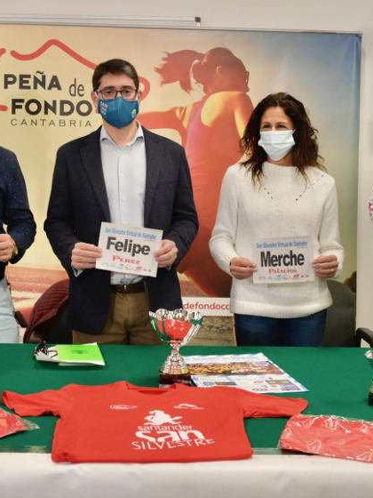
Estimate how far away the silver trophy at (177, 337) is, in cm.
202.1
